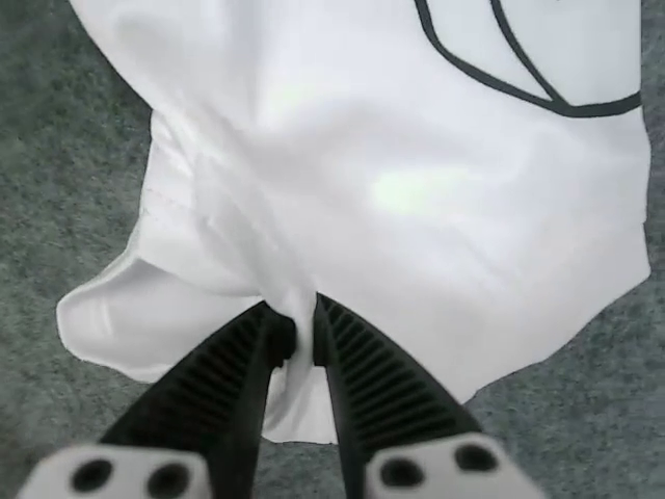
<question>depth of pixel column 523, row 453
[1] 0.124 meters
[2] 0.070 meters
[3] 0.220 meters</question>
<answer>[3]</answer>
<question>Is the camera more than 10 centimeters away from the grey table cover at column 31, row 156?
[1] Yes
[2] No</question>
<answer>[1]</answer>
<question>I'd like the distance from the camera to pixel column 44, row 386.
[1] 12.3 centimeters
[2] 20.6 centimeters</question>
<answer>[2]</answer>
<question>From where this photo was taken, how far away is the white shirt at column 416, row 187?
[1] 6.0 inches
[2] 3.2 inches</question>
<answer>[1]</answer>
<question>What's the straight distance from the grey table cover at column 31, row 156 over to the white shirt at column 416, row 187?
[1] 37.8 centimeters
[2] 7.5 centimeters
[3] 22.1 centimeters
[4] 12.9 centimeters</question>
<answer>[4]</answer>
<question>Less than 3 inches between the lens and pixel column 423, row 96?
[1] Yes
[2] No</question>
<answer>[2]</answer>
